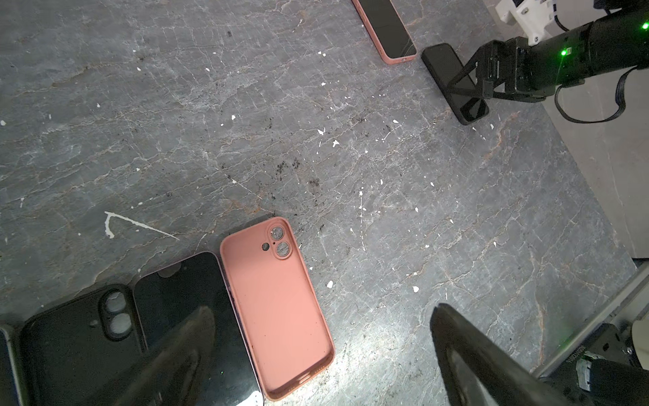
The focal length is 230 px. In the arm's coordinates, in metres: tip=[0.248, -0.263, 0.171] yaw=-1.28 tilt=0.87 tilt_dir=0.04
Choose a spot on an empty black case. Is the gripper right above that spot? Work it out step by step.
Empty black case: pixel (80, 344)
Going straight down, the gripper lands at: (281, 301)
Offset right in the picture ~ -0.160 m
Offset up in the picture ~ -0.027 m
Picture right, in the arm's axes = (cos(yaw), sin(yaw)) = (cos(-1.28), sin(-1.28)) = (0.287, -0.958)
Picture up, in the arm's axes = (-sin(yaw), cos(yaw)) = (0.958, 0.287)
Move = offset right * picture right + offset up * picture up = -0.160 * (0.287, -0.958) + (-0.027) * (0.958, 0.287) = (-0.072, 0.146) m
New position = tip + move = (0.248, -0.263) + (-0.072, 0.146) = (0.176, -0.117) m
Length of the move = sqrt((-0.072)**2 + 0.146**2) = 0.163 m
Lined up (within 0.02 m)? 0.163 >= 0.02, so no
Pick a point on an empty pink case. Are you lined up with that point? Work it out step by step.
Empty pink case: pixel (278, 302)
Going straight down, the gripper lands at: (281, 301)
Offset right in the picture ~ -0.003 m
Offset up in the picture ~ -0.001 m
Picture right, in the arm's axes = (cos(yaw), sin(yaw)) = (cos(-1.28), sin(-1.28)) = (0.287, -0.958)
Picture up, in the arm's axes = (-sin(yaw), cos(yaw)) = (0.958, 0.287)
Move = offset right * picture right + offset up * picture up = -0.003 * (0.287, -0.958) + (-0.001) * (0.958, 0.287) = (-0.002, 0.003) m
New position = tip + move = (0.248, -0.263) + (-0.002, 0.003) = (0.246, -0.260) m
Length of the move = sqrt((-0.002)**2 + 0.003**2) = 0.004 m
Lined up (within 0.02 m)? 0.004 < 0.02, so yes
